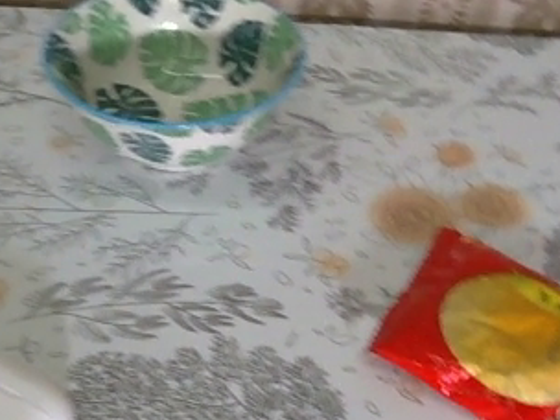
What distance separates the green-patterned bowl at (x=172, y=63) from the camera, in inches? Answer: 15.2
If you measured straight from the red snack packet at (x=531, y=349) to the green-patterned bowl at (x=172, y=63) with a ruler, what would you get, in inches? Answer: 9.0
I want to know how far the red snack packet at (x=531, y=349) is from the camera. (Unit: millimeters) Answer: 274
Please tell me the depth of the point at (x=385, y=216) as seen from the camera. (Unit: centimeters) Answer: 34.6
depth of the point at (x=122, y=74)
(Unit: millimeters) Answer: 376
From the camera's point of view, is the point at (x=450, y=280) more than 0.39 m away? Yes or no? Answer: No
